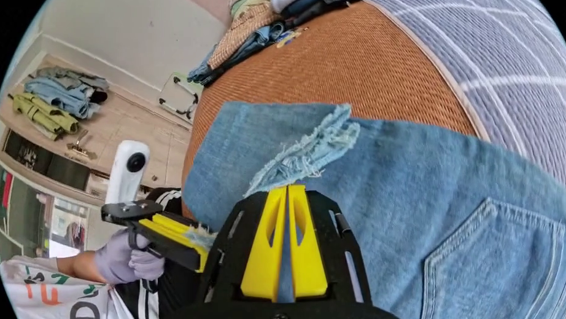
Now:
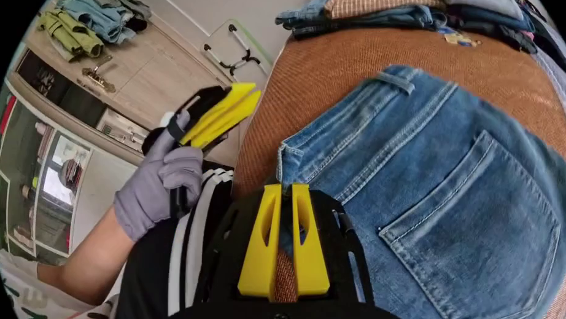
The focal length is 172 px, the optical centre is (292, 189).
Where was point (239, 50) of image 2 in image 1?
[188, 96]
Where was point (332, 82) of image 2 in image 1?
[214, 117]
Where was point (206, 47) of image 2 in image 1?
[161, 101]
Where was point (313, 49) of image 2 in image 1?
[210, 95]
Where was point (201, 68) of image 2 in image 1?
[161, 120]
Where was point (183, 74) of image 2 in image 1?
[148, 129]
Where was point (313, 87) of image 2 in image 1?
[206, 124]
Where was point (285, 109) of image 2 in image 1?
[196, 142]
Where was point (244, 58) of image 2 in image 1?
[194, 102]
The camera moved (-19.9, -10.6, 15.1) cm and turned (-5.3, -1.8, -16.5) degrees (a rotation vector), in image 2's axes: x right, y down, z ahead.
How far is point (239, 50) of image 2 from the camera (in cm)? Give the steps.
Match in image 1: (188, 96)
Lens distortion: too large to triangulate
Estimated depth ≈ 101.8 cm
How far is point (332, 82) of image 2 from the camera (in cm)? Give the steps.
Match in image 1: (214, 117)
Lens distortion: too large to triangulate
Estimated depth ≈ 25.5 cm
